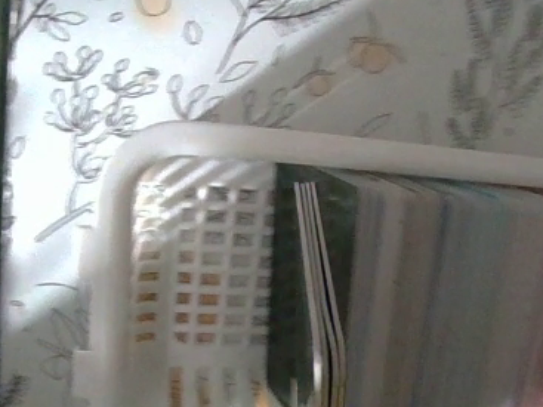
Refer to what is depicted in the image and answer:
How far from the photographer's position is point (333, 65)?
0.613 feet

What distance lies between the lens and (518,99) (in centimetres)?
20.1

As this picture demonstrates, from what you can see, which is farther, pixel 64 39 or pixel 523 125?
pixel 523 125

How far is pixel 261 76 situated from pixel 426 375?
102mm

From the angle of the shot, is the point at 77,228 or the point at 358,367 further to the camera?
the point at 77,228

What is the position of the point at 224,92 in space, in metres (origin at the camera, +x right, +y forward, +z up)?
(-0.014, 0.183, 0.034)

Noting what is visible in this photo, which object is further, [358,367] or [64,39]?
[64,39]

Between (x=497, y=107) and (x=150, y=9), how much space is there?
11.9 centimetres

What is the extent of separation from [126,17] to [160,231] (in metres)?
0.065

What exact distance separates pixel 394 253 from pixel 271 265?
0.204 ft

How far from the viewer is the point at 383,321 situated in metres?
0.148

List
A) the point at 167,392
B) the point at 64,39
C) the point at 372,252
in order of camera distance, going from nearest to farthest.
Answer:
the point at 372,252
the point at 64,39
the point at 167,392

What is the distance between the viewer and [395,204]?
0.463 ft

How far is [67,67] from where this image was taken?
0.570 ft

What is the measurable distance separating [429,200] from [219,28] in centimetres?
8.3

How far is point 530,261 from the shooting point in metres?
0.153

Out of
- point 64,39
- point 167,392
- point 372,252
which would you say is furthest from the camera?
point 167,392

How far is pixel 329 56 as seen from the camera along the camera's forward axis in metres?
0.186

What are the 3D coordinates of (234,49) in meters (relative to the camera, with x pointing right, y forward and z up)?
(-0.011, 0.180, 0.046)

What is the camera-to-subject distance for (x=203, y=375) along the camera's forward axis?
0.202 metres

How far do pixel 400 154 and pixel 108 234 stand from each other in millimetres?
78

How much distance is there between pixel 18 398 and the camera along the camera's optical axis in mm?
196

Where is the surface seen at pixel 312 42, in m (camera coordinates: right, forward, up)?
(0.013, 0.184, 0.050)
